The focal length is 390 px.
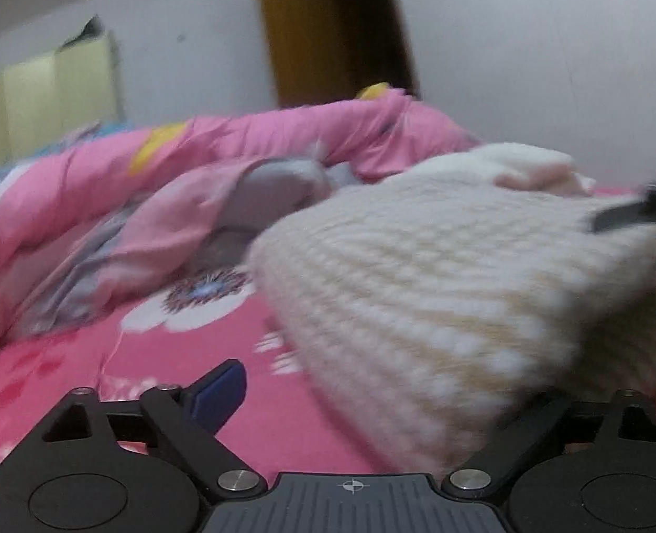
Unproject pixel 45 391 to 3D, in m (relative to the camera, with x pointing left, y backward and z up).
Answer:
(0.286, -0.303, -0.122)

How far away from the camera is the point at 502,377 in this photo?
85mm

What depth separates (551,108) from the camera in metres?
1.294

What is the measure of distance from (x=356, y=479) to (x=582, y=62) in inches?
62.16

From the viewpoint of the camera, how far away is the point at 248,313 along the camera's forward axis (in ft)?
1.291

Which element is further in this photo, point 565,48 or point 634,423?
point 565,48

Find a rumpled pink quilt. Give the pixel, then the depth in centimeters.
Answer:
[117, 191], 54.1 centimeters

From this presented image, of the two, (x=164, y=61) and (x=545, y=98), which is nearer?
(x=545, y=98)

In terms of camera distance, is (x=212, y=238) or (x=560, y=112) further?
(x=560, y=112)

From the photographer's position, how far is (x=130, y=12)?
2.104 meters

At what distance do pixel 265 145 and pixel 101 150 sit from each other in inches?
11.51

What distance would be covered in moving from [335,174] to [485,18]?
135.1 centimetres

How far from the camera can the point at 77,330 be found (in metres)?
0.469

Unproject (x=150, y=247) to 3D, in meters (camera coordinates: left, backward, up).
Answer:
(0.254, -0.521, 0.028)

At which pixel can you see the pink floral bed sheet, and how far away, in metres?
[30, 397], 0.292 metres

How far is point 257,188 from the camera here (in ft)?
1.815

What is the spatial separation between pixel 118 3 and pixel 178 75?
0.794 metres

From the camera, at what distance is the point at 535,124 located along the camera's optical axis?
4.624 ft

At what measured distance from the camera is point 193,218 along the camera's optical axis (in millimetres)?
551

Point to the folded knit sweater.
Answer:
[436, 296]
